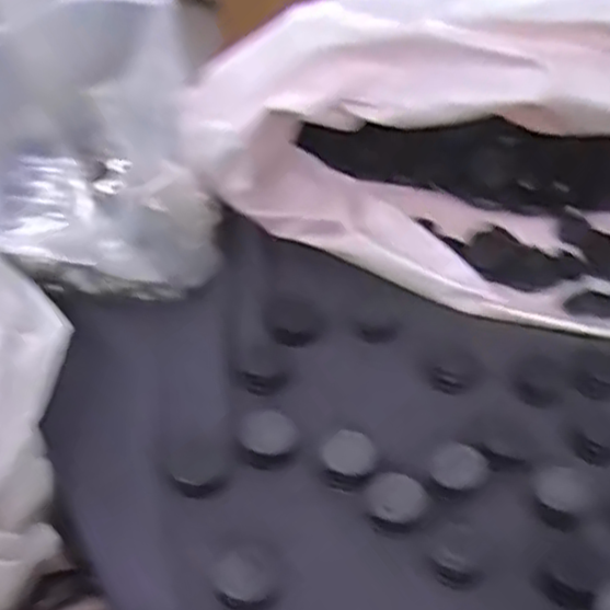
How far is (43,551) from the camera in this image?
1.520 ft

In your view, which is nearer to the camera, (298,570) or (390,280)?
(298,570)

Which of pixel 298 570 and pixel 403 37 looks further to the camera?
pixel 403 37

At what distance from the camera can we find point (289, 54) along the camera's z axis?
22.06 inches

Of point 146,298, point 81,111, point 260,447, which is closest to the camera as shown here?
point 260,447

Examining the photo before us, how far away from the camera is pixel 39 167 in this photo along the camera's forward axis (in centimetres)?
59.8

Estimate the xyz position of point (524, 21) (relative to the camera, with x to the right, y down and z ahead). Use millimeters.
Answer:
(137, -177, 497)

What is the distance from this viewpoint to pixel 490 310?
1.915 ft

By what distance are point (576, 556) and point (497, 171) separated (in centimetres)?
38.6

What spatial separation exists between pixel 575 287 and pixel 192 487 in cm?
35.8

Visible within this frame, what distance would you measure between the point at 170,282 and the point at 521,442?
27.9 cm

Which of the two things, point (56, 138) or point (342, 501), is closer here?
point (342, 501)

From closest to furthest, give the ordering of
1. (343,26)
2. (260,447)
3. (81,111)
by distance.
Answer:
1. (260,447)
2. (343,26)
3. (81,111)

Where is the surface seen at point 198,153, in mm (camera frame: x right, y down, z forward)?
(-73, -103, 555)

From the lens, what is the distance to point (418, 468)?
0.466 meters

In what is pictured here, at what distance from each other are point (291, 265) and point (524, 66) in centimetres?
21.9

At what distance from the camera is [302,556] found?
1.377 feet

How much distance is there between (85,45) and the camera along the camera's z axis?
23.93 inches

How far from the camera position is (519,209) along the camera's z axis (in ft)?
2.271

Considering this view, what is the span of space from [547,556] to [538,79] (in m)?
0.302

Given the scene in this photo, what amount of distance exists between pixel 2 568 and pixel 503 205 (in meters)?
0.492

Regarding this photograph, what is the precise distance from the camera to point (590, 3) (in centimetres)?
49.3

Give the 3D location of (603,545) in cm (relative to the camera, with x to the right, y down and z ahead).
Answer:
(17.4, 14.0, 43.7)
